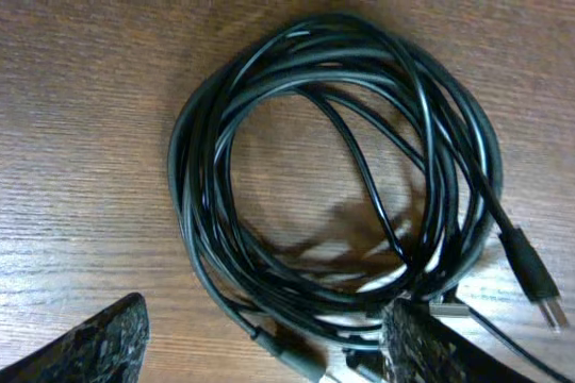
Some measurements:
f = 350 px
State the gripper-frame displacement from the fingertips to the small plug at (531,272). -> Right 7.0 centimeters / up 1.2 centimeters / forward 0.3 centimeters
